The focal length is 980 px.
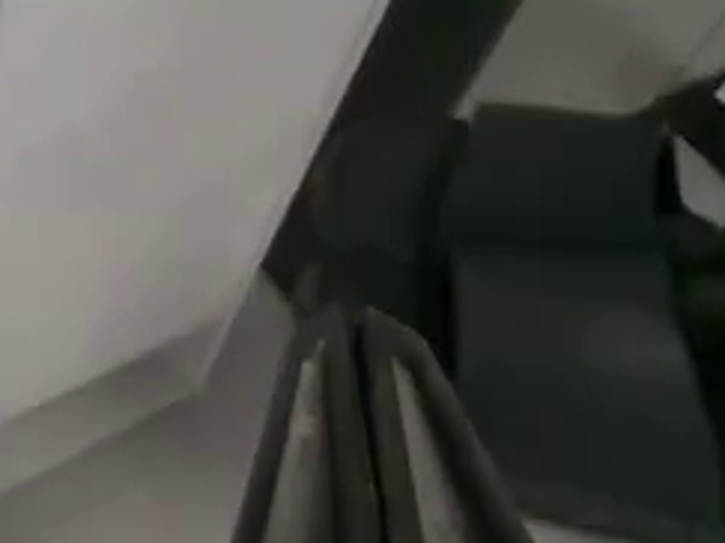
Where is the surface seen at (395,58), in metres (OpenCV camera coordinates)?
(0.017, -0.131, 0.628)

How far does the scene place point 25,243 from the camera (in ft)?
1.169

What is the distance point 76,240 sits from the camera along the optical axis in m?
0.380

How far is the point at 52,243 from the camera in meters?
0.370

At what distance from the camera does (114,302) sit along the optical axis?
0.437 m

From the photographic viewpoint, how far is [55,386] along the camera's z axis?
0.440 meters

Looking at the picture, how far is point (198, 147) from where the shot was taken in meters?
0.412

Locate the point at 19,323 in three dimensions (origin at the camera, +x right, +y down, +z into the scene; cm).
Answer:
(-13.9, 2.1, 38.5)

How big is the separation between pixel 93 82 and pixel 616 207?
0.188 meters

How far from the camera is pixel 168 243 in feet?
1.437

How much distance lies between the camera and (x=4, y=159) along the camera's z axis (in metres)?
0.323

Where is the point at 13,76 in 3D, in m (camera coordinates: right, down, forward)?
(-0.109, -0.061, 0.304)

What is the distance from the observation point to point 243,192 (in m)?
0.469
